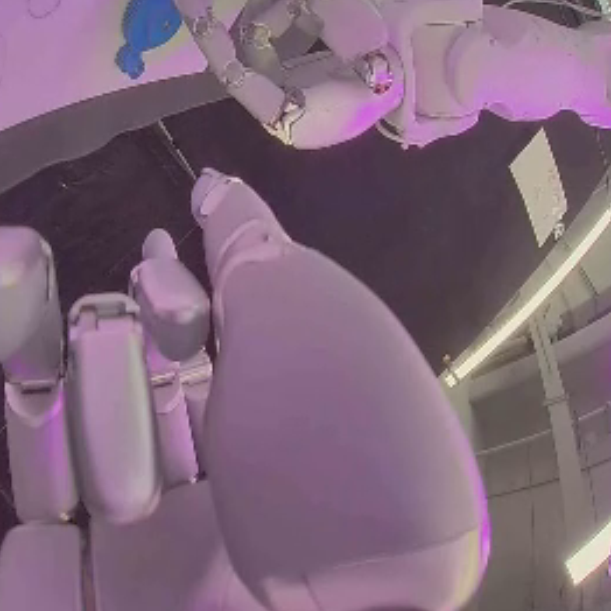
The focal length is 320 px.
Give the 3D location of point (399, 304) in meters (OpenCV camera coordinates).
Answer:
(0.330, -0.002, 1.086)

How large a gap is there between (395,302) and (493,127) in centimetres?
62.2

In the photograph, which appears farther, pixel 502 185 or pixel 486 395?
pixel 486 395

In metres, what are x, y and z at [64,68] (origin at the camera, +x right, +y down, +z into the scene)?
(-0.172, -0.141, 0.159)

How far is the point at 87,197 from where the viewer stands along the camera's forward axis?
0.66 m

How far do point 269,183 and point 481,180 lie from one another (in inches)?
29.32

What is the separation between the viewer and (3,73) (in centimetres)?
11.3

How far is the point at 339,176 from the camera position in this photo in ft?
3.28

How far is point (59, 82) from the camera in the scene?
0.16 metres

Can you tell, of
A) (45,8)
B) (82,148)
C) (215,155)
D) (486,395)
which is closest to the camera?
(45,8)

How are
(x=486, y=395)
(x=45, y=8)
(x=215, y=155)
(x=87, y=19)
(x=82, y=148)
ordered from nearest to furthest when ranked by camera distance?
(x=45, y=8) → (x=87, y=19) → (x=82, y=148) → (x=215, y=155) → (x=486, y=395)

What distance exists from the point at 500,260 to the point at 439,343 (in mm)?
340

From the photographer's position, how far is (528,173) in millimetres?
1010

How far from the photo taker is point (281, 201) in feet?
3.31

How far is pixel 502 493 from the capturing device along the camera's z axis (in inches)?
103.33

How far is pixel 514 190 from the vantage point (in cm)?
101.2

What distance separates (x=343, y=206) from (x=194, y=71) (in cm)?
74.0

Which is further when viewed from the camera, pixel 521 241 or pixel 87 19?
pixel 521 241

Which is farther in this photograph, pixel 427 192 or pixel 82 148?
pixel 427 192

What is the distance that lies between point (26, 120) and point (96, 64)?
6.8 centimetres

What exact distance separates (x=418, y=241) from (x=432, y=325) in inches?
9.75

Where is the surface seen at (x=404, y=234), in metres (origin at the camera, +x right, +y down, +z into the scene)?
(0.338, -0.188, 1.039)

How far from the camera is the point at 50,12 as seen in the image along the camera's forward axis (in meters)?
0.11
